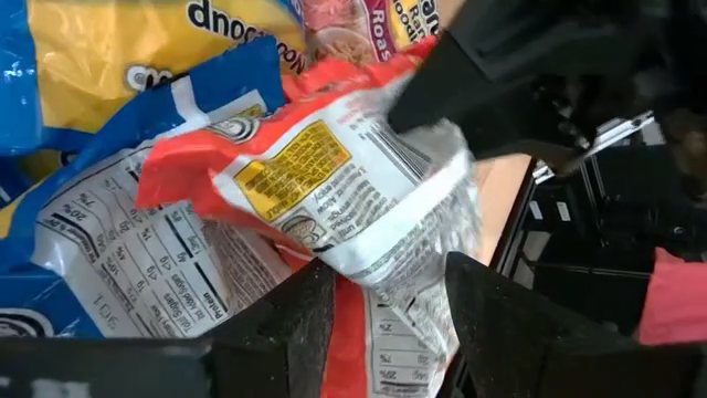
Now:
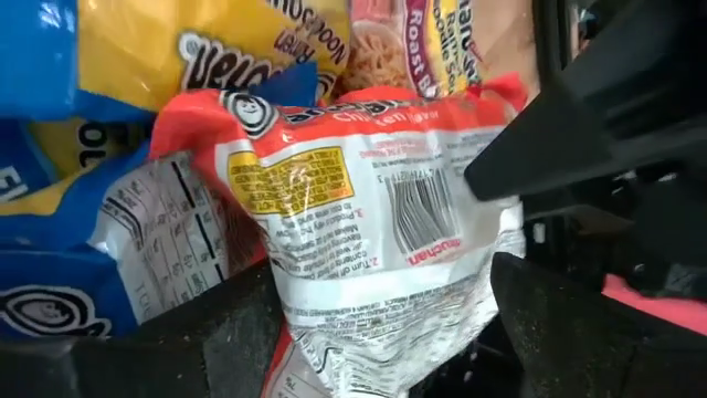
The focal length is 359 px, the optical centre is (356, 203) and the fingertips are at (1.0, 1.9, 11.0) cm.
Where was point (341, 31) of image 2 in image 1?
[295, 42]
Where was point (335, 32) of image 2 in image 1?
[288, 45]
